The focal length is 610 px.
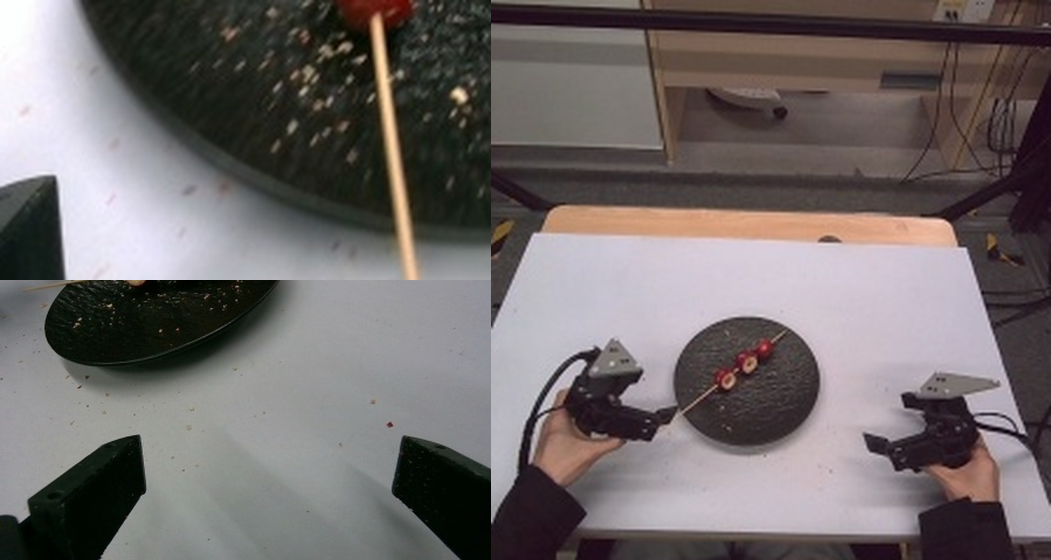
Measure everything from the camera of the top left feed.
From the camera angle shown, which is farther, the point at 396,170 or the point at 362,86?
the point at 362,86

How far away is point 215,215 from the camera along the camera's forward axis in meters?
0.16

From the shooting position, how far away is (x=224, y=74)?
166mm

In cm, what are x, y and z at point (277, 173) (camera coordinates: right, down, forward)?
(0.8, 0.8, 14.5)

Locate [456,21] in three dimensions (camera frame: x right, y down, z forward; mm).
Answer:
(64, -36, 192)

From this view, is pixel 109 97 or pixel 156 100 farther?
pixel 109 97

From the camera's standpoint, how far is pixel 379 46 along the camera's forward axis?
0.574 ft

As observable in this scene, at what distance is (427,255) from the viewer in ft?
0.53

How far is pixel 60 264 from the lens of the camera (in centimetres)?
10.2

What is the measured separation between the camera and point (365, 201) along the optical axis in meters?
0.14

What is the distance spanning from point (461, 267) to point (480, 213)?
0.02 m

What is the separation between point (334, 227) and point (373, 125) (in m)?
0.03

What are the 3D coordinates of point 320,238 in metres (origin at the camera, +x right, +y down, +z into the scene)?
(0.020, 0.026, 0.161)

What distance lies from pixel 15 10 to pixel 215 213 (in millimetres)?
94

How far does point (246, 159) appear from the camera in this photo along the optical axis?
0.15 m

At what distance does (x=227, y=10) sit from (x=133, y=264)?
0.08 metres

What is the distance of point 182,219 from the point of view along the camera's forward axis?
6.35 inches

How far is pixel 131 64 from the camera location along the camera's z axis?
6.22 inches

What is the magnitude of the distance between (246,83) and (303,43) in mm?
25
